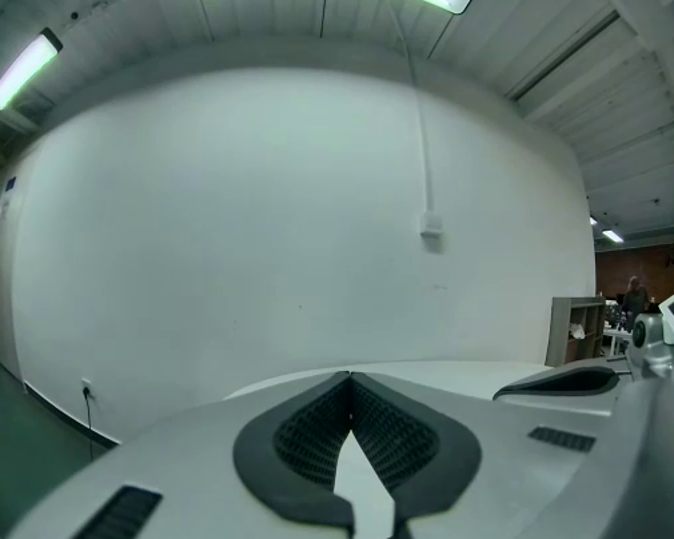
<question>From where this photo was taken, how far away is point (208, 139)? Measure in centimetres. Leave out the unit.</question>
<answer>73.7</answer>
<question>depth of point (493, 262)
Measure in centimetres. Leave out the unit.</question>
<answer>83.1</answer>
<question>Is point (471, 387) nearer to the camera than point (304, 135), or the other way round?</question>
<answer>point (471, 387)</answer>
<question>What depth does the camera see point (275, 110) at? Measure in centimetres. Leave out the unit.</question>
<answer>77.9</answer>
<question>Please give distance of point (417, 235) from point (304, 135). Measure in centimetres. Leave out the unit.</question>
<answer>64.6</answer>
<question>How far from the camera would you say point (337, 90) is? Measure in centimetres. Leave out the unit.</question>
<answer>82.2</answer>
